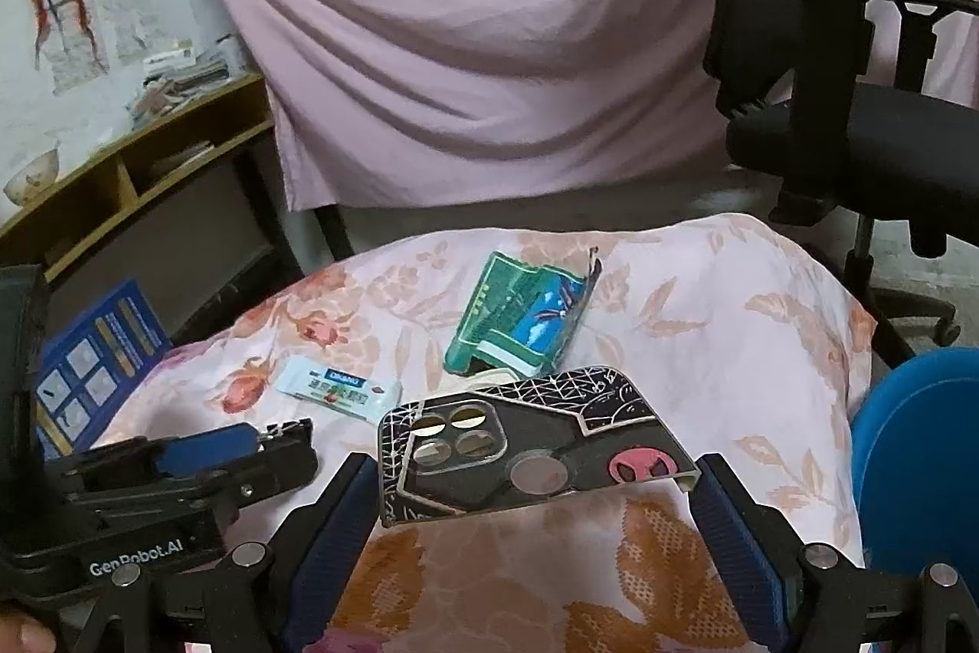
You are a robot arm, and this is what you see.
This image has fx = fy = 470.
Question: Depth of the black office chair seen at (x=894, y=158) from the viewer? Round it. Spell it out.
Answer: Thirty-two centimetres

Question: What's the range from the camera to the patterned black phone case seen at (x=534, y=441)? Round it. Spell it out.
Answer: Eleven centimetres

Question: Measure the patterned black phone case seen at (x=534, y=441) to the black office chair seen at (x=894, y=158), straight line. Round it. Spell it out.
Answer: Forty-three centimetres

Question: What is the longest dimension of the patterned black phone case seen at (x=534, y=441)? Round it. Spell it out.
Answer: Seven centimetres

